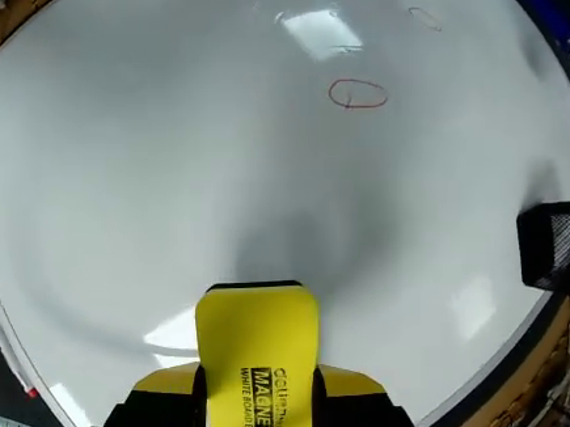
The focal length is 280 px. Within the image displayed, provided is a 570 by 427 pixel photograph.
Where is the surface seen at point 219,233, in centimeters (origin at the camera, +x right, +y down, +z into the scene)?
(-3.9, 1.2, 16.3)

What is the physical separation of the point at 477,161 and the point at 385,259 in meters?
0.126

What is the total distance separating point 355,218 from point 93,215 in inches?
6.86

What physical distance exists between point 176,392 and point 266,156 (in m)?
0.139

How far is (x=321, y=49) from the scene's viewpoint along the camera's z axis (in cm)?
18.3

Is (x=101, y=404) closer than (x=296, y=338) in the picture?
No

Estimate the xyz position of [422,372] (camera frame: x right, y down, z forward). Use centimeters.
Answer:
(11.3, 12.0, 17.2)

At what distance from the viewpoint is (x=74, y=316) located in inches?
5.70

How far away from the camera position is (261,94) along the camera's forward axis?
17.4 centimetres

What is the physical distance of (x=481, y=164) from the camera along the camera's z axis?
0.193 meters

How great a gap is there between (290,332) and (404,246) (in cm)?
11.7

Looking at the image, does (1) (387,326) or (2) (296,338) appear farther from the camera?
(1) (387,326)

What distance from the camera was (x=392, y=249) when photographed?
175 millimetres

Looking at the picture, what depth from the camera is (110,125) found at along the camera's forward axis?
0.160 m

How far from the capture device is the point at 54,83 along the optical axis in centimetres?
15.7

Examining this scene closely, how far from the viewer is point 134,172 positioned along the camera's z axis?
160 mm

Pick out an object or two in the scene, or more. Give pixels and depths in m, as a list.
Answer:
- yellow eraser [257, 380]: 0.087 m
